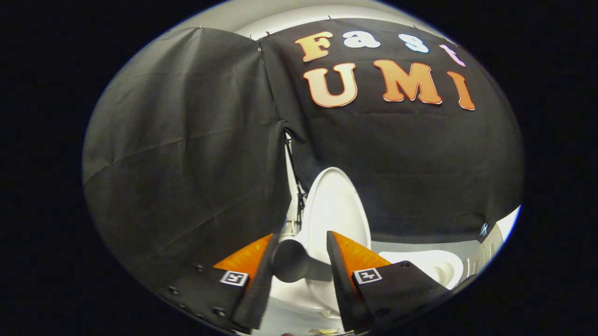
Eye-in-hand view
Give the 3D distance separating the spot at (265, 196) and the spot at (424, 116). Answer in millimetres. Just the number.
1031
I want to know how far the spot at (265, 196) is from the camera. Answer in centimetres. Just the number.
84.5
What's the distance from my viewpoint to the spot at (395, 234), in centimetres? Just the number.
95.8
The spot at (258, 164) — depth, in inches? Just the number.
31.4
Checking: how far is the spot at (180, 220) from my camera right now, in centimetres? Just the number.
42.3
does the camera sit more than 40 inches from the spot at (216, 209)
no
